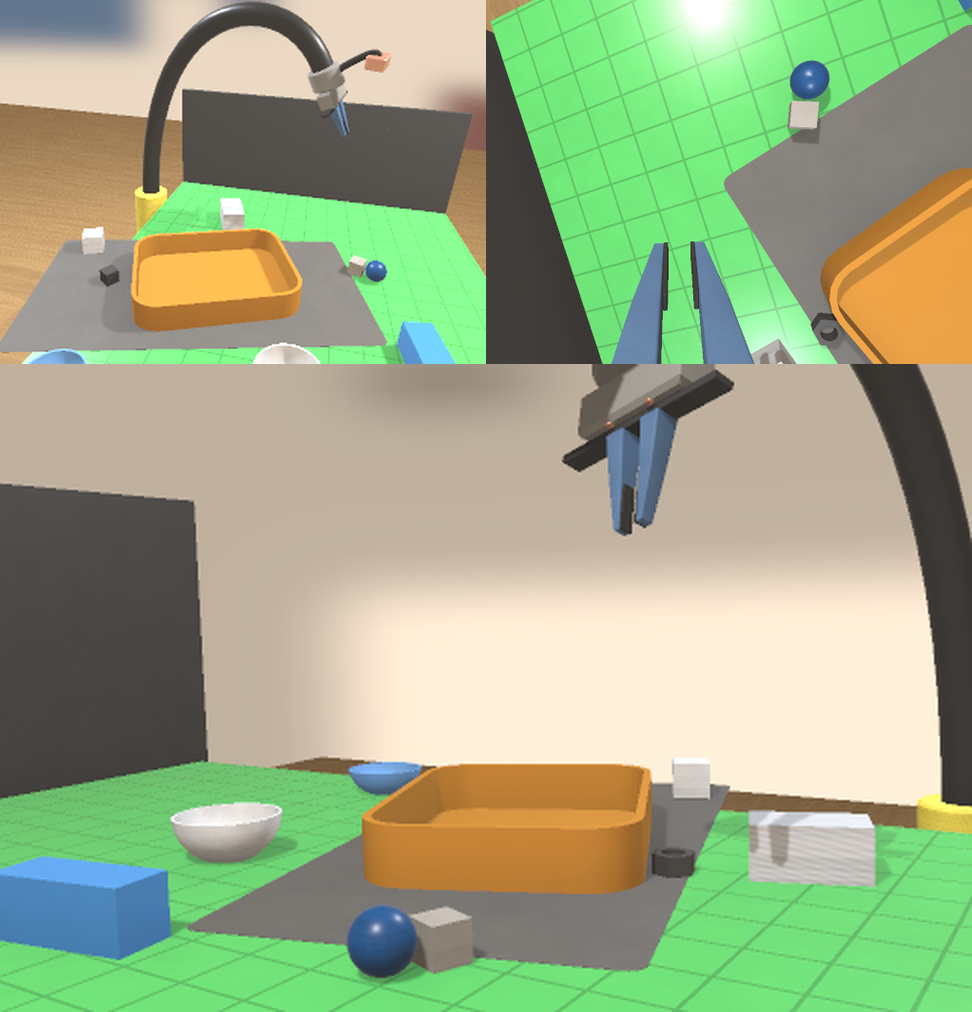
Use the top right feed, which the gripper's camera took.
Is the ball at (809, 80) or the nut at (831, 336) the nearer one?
It's the ball.
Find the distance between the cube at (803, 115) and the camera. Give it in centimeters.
I'd estimate 36.9 centimeters.
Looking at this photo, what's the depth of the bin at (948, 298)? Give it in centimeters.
Roughly 40.3 centimeters.
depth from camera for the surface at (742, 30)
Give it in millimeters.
The depth is 392 millimeters.
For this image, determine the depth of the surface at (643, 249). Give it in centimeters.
43.1 centimeters.
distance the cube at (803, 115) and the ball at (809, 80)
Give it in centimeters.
Estimated: 3.9 centimeters.
